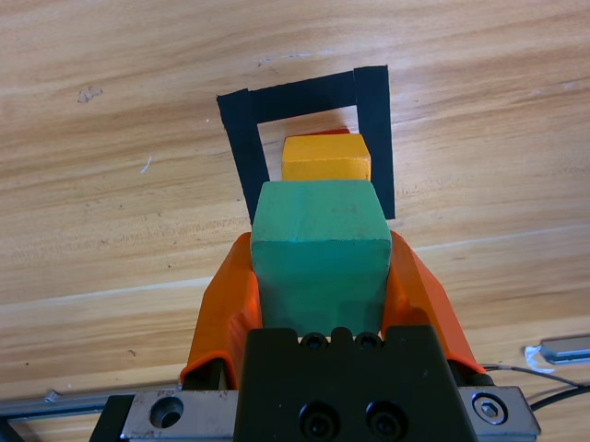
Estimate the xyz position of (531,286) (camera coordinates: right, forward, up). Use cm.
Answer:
(18.8, 28.5, -5.0)

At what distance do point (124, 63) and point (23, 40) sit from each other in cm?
5.7

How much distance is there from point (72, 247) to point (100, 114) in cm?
11.0

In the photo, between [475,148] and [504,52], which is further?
[475,148]

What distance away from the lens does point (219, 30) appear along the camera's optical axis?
0.201m

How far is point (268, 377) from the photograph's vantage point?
0.071 m

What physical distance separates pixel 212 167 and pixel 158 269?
0.098m

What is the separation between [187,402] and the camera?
75mm

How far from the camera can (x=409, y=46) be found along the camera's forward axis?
8.02 inches

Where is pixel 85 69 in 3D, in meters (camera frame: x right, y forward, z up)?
(-0.123, 0.212, 0.091)

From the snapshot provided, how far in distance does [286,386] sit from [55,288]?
0.971ft

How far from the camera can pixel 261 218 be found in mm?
121

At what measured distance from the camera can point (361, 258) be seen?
11.5 cm

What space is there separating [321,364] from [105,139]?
220 millimetres

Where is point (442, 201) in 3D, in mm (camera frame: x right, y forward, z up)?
(103, 250, 16)

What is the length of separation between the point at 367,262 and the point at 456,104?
0.503ft

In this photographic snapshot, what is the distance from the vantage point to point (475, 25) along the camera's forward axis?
198mm

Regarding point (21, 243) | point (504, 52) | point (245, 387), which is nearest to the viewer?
point (245, 387)

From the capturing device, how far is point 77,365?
336mm

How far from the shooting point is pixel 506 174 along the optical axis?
240 mm

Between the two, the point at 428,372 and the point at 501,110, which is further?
the point at 501,110

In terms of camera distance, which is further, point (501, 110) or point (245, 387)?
point (501, 110)

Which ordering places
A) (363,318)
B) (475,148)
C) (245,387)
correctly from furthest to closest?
(475,148), (363,318), (245,387)
